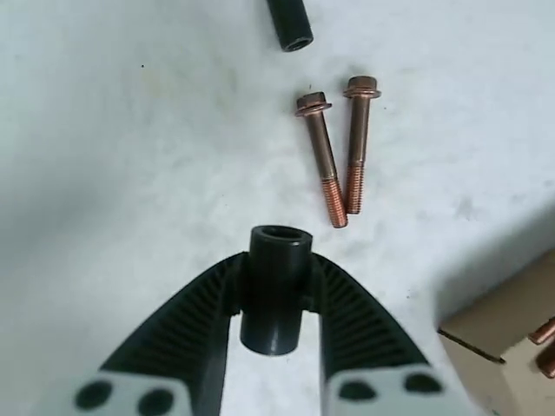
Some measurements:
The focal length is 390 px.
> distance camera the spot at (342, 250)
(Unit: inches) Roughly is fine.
roughly 9 in
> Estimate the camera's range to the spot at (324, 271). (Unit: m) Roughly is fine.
roughly 0.12 m
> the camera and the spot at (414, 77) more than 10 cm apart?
yes
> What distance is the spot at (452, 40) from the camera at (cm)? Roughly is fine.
roughly 25 cm
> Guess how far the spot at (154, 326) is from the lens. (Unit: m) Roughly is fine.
roughly 0.09 m
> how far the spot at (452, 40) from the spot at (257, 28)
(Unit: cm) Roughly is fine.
roughly 12 cm
